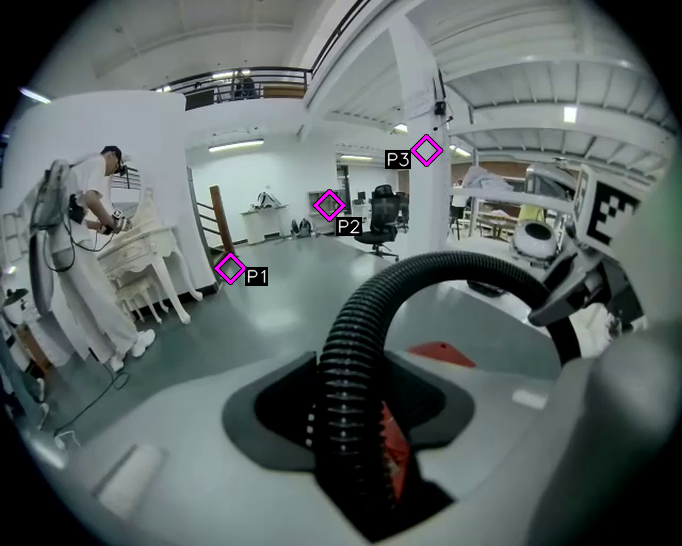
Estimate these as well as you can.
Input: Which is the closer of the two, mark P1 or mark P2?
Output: Mark P1.
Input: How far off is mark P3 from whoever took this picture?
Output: 3.0 ft.
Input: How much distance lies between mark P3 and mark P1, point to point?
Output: 8.8 ft.
